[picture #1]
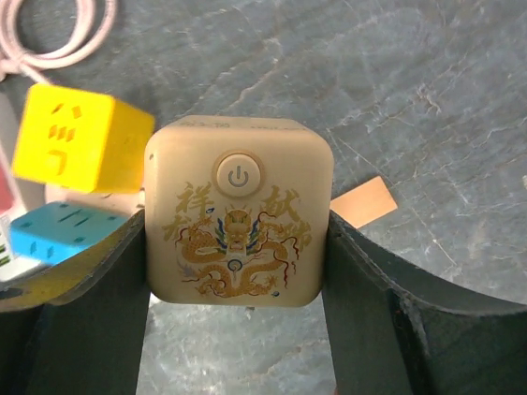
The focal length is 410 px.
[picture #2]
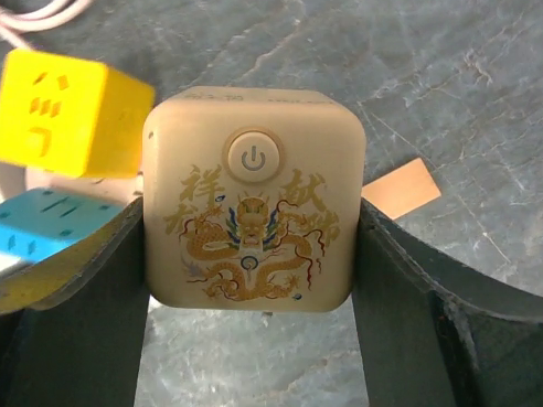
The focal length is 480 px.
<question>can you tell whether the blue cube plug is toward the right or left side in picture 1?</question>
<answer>Left.</answer>
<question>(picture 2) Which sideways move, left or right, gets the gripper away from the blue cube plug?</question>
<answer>Right.</answer>
